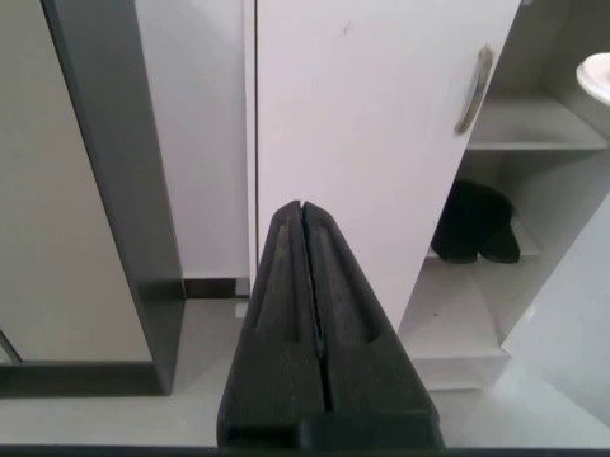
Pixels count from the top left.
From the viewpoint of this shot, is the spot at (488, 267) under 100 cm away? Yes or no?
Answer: Yes.
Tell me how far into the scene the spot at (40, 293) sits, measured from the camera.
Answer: 54.2 cm.
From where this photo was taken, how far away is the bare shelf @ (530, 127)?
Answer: 55.8 cm.
